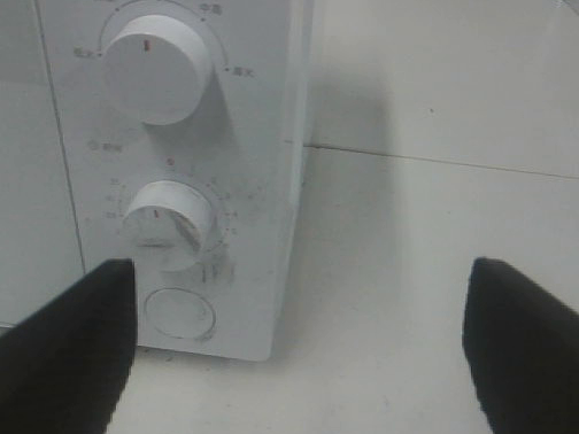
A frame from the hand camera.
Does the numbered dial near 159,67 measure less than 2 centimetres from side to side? no
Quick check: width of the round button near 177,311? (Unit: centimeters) 3.5 centimetres
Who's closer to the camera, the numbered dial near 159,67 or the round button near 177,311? the numbered dial
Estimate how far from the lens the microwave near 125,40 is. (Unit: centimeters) 19.7 centimetres
